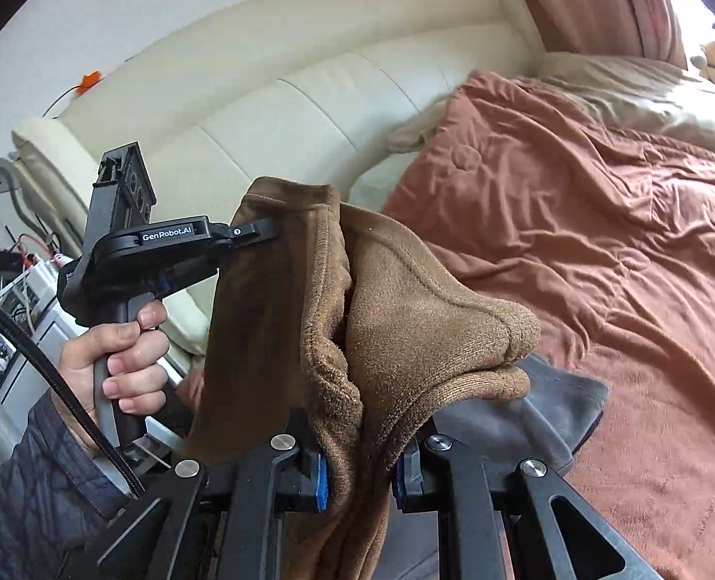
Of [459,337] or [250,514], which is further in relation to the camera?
[459,337]

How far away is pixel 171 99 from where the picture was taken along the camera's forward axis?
50.1 centimetres

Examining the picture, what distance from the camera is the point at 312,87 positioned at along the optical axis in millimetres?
656

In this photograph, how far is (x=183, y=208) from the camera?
0.527 meters

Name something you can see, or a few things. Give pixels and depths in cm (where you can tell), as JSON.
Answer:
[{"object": "brown fleece garment", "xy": [404, 324], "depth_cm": 10.3}, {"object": "quilt", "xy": [620, 221]}]

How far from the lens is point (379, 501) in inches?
3.32

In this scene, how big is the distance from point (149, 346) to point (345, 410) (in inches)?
5.82

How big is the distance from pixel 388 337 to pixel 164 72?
29.21 inches

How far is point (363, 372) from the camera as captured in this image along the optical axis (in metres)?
0.098

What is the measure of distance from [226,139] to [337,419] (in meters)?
0.642

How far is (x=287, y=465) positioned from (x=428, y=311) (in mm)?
64

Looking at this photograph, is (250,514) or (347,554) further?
(347,554)

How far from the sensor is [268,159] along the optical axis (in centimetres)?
60.7

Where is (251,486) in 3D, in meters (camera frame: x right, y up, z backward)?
(-0.025, -0.046, -0.064)

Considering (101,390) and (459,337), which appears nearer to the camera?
(459,337)

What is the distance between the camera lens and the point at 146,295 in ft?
0.566

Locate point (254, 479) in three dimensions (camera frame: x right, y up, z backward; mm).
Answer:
(-25, -46, -67)

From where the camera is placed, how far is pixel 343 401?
0.090m
